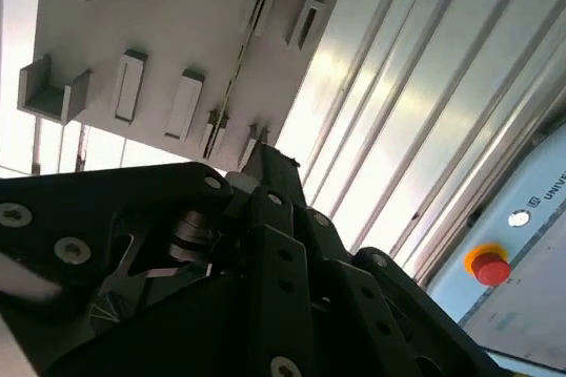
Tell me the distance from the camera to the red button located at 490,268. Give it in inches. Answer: about 14 inches
